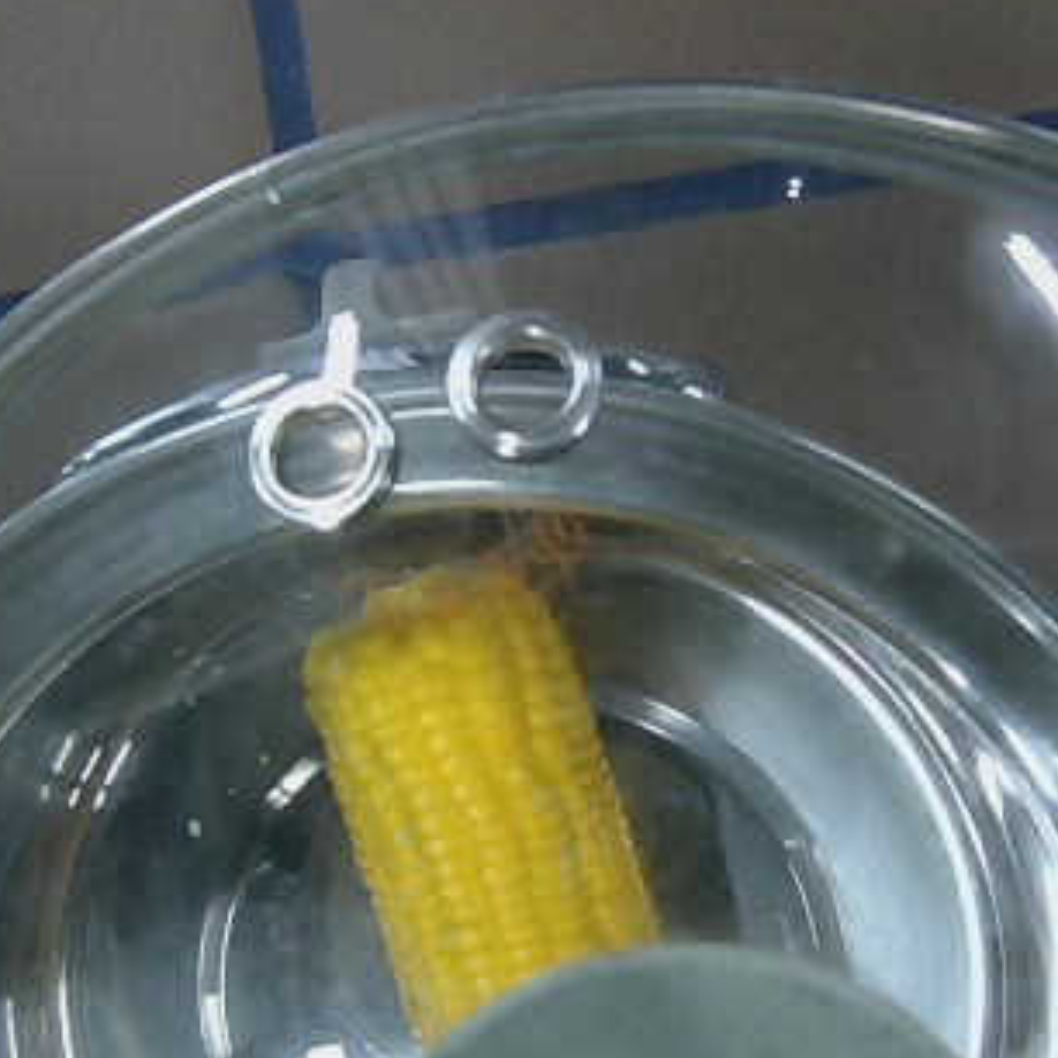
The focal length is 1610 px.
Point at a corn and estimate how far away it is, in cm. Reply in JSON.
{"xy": [447, 700], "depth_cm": 27.0}
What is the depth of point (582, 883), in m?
0.277
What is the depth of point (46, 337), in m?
0.199
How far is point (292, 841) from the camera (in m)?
0.305
